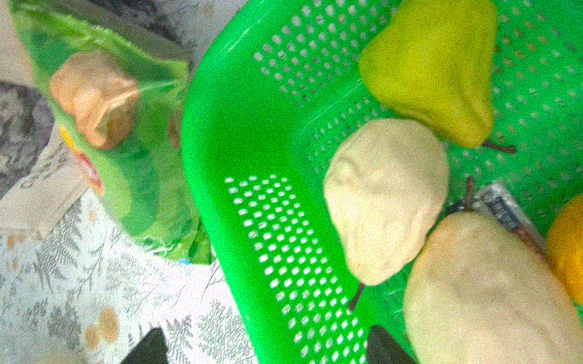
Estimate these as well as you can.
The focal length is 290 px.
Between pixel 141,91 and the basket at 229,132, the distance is 65 millimeters.
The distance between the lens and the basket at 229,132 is 192 millimeters.
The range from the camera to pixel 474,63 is 163 millimeters.
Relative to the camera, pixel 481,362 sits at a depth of 139 millimeters.
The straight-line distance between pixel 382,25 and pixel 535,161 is 122 millimeters.
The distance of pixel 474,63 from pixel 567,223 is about 84 millimeters.
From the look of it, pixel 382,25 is 199 millimeters from the camera.
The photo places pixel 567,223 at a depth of 151 millimeters.
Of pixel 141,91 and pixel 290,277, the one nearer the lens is pixel 141,91.
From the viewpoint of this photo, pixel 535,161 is 191 millimeters away.
